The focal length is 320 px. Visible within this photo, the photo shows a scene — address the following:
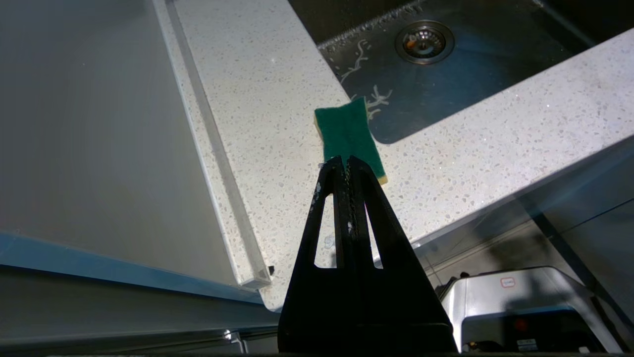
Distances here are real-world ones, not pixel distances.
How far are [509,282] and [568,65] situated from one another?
0.674 metres

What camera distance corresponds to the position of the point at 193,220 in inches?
9.35

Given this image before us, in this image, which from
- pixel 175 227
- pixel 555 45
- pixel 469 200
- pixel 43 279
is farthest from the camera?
pixel 555 45

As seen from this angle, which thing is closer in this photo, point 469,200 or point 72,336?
point 72,336

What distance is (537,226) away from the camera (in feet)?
3.472

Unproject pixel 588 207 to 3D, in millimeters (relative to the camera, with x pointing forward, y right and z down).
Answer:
(809, 688, 60)

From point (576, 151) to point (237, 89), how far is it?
36.6 cm

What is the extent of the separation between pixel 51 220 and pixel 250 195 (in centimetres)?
21.8

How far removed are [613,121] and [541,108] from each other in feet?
0.199

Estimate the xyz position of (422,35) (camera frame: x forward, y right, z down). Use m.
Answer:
(0.652, 0.214, -0.300)

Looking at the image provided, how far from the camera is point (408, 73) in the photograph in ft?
2.051

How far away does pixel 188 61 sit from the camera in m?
0.409

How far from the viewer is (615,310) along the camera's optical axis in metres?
0.854

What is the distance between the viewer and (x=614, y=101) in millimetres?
305

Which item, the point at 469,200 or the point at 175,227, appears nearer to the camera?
the point at 175,227

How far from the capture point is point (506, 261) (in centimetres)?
103.6

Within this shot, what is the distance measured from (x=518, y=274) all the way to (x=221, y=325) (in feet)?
2.712

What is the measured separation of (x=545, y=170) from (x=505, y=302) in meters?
0.666

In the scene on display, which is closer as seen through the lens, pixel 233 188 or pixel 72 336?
pixel 72 336

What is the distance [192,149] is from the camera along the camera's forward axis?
30.9cm

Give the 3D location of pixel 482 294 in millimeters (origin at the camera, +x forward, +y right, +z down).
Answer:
(835, 430, 290)

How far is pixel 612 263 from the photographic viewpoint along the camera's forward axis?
80.8 centimetres

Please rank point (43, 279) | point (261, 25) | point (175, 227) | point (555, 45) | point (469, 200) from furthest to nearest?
point (555, 45) → point (261, 25) → point (469, 200) → point (175, 227) → point (43, 279)
